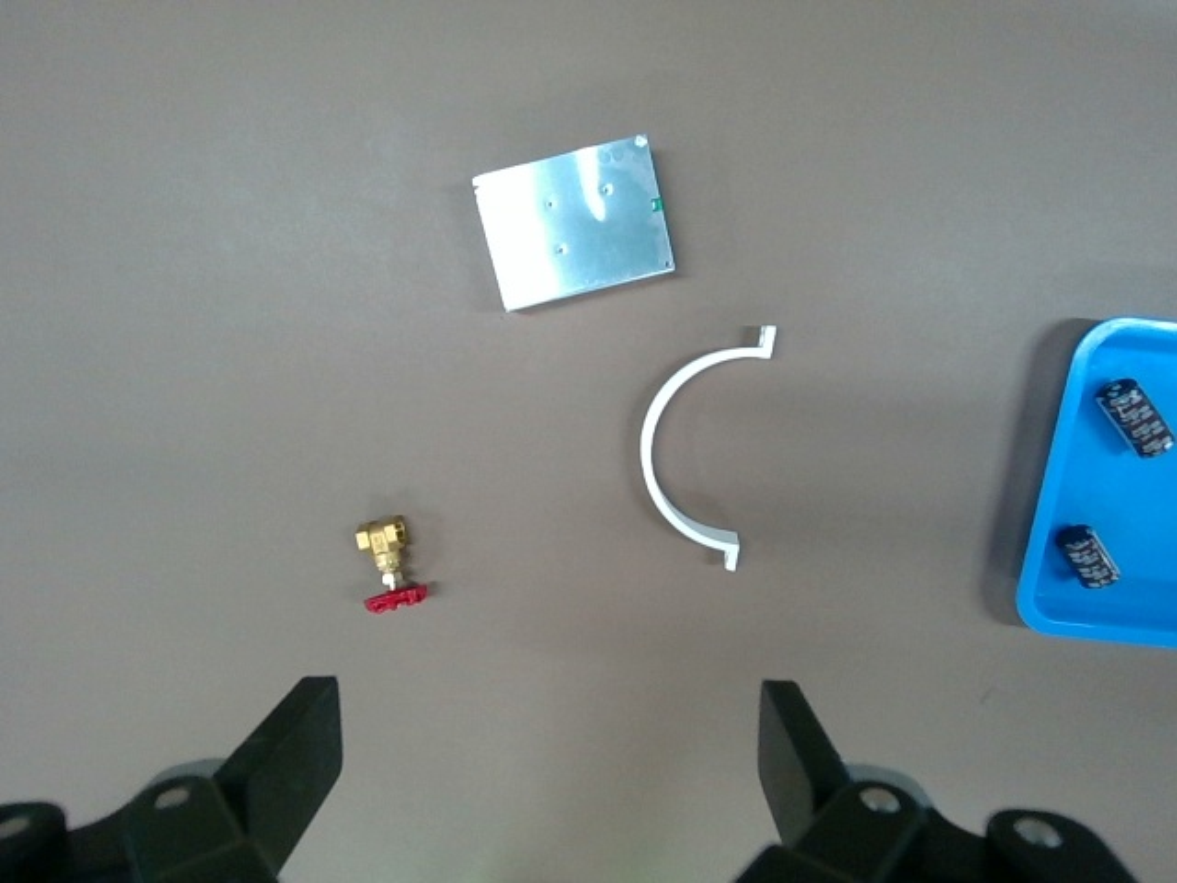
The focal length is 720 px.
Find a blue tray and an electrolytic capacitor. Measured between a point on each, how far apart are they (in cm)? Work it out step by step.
Blue tray: pixel (1100, 486), depth ≈ 59.3 cm
Electrolytic capacitor: pixel (1089, 560), depth ≈ 57.6 cm
Difference across the image ≈ 6.3 cm
Depth difference = 59.3 - 57.6 = 1.7 cm
Total distance = √(difference across the image² + depth difference²) = √(6.3² + 1.7²) = 6.5 cm
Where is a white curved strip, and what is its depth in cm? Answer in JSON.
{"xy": [712, 538], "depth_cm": 58.2}
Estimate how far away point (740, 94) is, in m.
0.54
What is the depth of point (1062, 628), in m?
0.59
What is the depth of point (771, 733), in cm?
14.1
